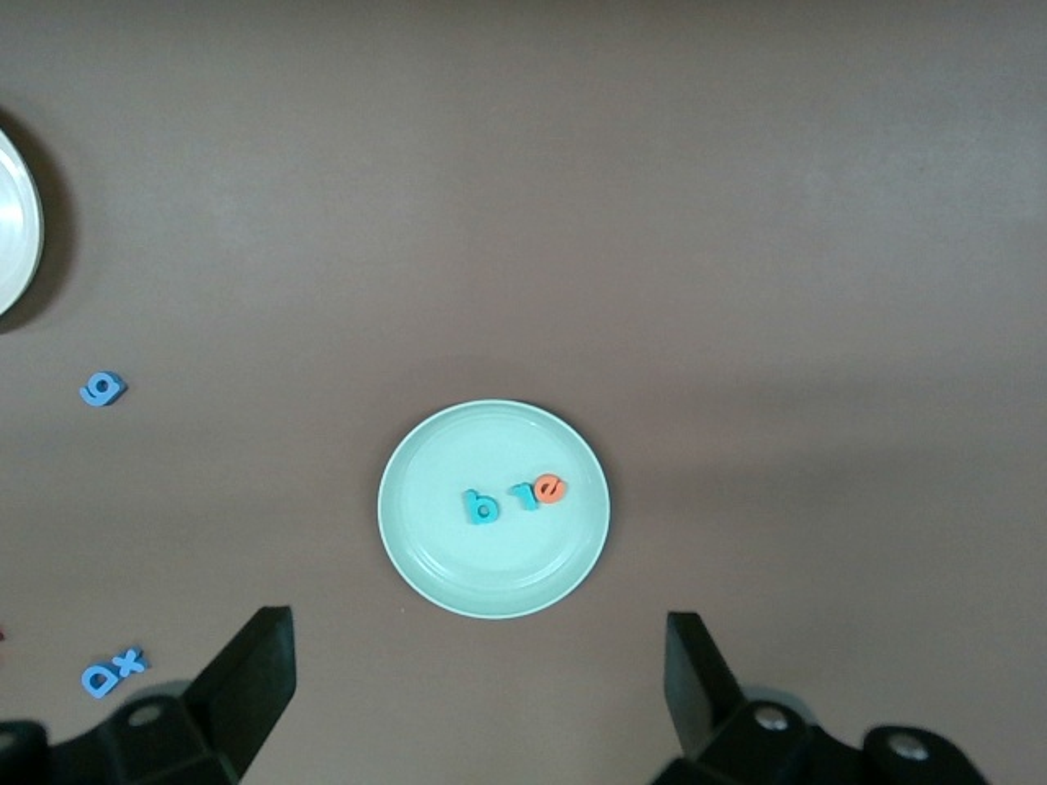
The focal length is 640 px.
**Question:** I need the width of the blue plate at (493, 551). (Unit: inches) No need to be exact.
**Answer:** 8 inches

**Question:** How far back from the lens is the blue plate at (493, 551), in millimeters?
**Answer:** 570 millimeters

